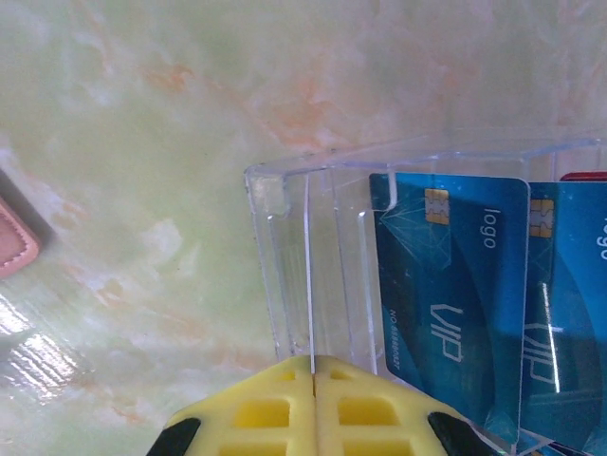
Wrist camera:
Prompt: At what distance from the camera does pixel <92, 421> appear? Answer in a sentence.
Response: Pixel <92, 421> sits about 0.141m away.

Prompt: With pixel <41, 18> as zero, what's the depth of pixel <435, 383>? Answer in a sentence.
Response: Pixel <435, 383> is 0.025m farther back.

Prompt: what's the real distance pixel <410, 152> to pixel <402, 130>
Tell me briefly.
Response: Just about 0.010m.

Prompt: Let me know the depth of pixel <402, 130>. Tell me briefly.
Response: Looks like 0.162m.

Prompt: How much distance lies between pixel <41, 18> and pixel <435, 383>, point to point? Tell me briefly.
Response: 0.175m or so.

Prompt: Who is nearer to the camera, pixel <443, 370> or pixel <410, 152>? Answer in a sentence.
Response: Pixel <443, 370> is the nearer one.

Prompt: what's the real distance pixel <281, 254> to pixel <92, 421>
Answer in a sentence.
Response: I'd say 0.097m.

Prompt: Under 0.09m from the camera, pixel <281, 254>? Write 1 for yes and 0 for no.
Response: 0

